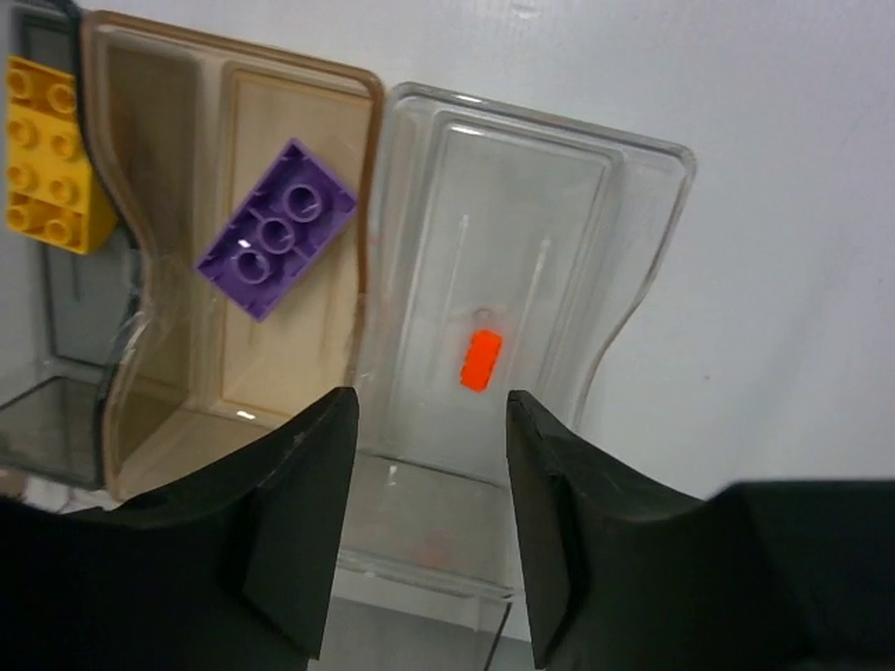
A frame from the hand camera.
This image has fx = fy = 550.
<question>From the wrist camera's view, which side of the yellow brick near column 66, row 210 faces away from the gripper: left or right?</question>
<answer>left</answer>
<question>Cutting a strip off one side of this photo to lose the yellow brick near column 66, row 210 but keep the purple lego near column 299, row 206, which side should I cut, left or right?</question>
<answer>left</answer>
